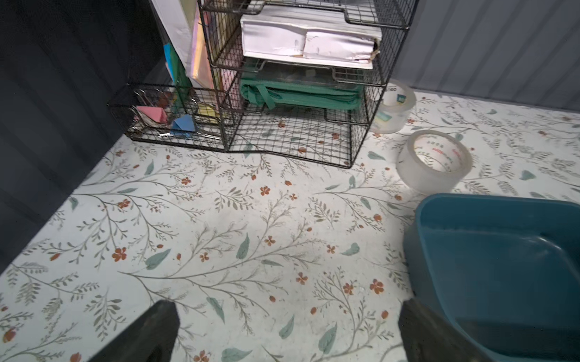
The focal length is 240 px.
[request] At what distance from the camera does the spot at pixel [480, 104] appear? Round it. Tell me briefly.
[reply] 52 centimetres, roughly.
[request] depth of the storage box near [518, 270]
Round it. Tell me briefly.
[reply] I'd say 31 centimetres.
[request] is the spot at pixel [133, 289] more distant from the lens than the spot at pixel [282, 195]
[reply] nope
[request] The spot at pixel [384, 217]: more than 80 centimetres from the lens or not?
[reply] nope
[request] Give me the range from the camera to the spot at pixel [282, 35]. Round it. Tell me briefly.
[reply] About 29 centimetres.
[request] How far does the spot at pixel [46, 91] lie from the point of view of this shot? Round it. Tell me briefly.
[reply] Estimated at 34 centimetres.
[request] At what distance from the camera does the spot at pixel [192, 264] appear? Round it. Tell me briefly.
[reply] Roughly 30 centimetres.
